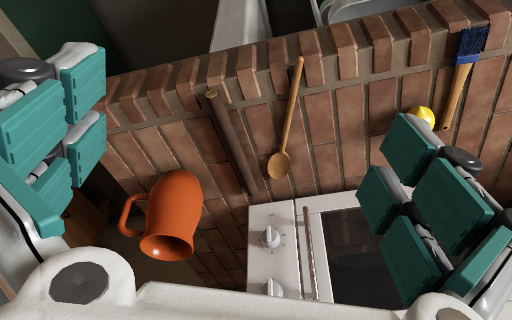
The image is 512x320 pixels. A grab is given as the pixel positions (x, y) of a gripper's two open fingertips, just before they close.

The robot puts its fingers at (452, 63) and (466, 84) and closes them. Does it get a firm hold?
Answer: No

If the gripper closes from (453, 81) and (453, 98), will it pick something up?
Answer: No

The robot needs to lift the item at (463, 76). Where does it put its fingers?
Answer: [[441, 79], [478, 69]]

